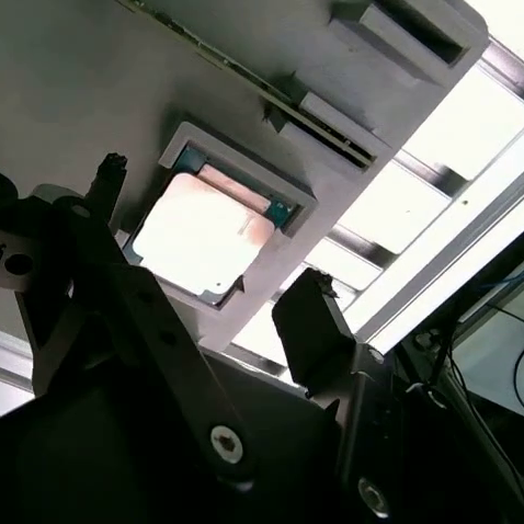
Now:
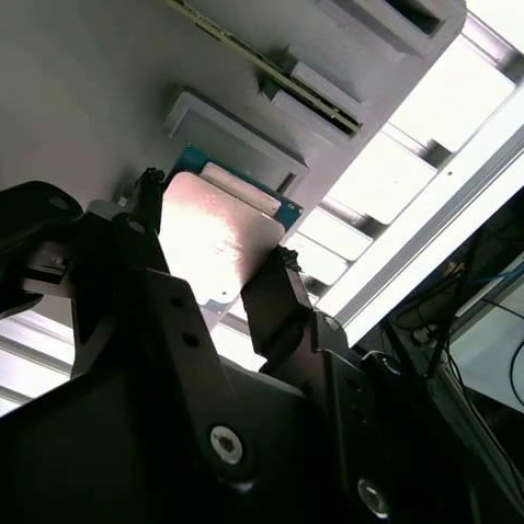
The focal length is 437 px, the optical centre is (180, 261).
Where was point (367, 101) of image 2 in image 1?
[379, 128]
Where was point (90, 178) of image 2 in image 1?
hidden
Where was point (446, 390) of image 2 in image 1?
[449, 397]
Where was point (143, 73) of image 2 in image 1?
[140, 100]
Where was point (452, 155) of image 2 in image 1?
[468, 183]
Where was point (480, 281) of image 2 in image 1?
[485, 286]
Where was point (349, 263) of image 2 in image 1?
[357, 293]
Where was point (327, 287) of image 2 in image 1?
hidden
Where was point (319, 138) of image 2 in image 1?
[328, 167]
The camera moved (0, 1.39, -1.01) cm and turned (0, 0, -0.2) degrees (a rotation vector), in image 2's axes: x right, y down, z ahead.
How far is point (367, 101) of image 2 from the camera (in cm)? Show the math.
In image 1: (379, 128)
Lens distortion: small
With the camera's turn undone = (379, 128) rotated by (0, 0, 0.2) degrees = (379, 129)
Shift in y = 129 - 101 = 28 px
Pixels from centre = 129 - 261 = -132 px
Depth = (focal length * move down - pixels from centre * move ahead) / shift = (437 * 1.39 - (-132) * (-1.01)) / 28 = (607.43 - 133.32) / 28 = 474.11 / 28 = 16.9 cm
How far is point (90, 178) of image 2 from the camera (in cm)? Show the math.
In image 1: hidden, so can't triangulate
Depth: about 18.4 cm
